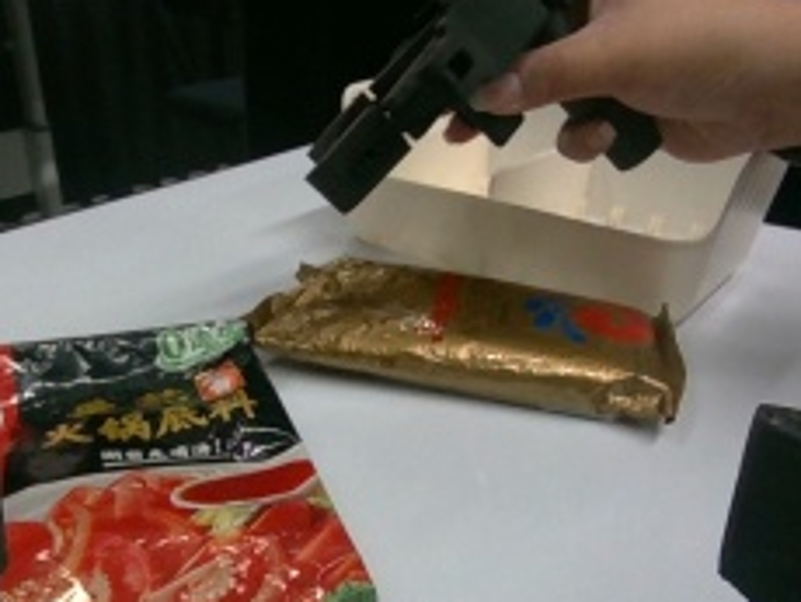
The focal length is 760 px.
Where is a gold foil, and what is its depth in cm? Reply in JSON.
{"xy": [454, 332], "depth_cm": 33.7}
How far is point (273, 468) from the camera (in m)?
0.25
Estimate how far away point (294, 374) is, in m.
0.35
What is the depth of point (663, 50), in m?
0.28
